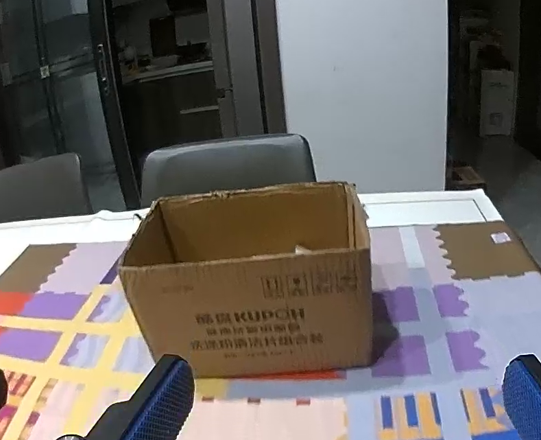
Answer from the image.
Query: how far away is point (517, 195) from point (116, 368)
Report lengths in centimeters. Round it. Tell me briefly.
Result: Point (116, 368) and point (517, 195) sit about 250 cm from each other.
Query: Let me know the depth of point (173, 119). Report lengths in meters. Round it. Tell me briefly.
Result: Point (173, 119) lies at roughly 3.63 m from the camera.
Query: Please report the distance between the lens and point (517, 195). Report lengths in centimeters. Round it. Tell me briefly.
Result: The camera sees point (517, 195) at a depth of 228 cm.
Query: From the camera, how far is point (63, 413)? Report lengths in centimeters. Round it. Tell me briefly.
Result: The distance from the camera to point (63, 413) is 41 cm.
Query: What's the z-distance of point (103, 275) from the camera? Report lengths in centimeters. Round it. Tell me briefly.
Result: The distance between the lens and point (103, 275) is 67 cm.
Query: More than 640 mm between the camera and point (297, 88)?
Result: yes
